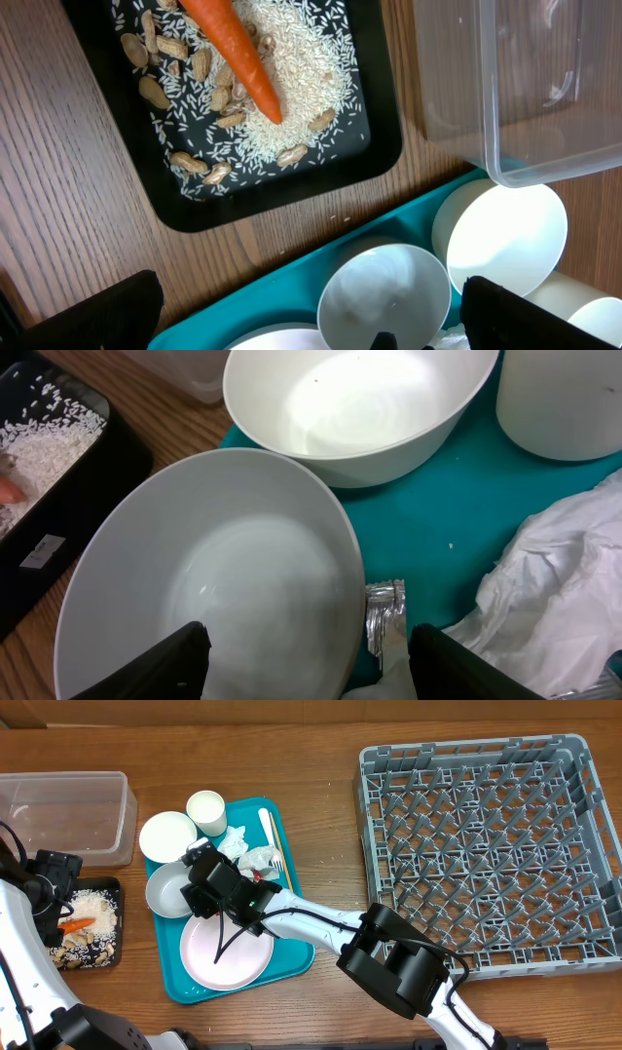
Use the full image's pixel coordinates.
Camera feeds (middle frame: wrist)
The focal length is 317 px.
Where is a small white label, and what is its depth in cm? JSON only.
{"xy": [43, 552], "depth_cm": 17.8}
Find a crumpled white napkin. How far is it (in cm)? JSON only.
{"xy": [545, 574], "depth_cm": 9.3}
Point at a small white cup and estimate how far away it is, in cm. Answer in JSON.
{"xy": [573, 399], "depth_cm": 10.7}
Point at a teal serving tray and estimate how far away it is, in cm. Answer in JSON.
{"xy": [457, 496], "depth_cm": 14.8}
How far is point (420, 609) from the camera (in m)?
0.13
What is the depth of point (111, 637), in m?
0.13
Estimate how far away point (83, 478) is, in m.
0.17
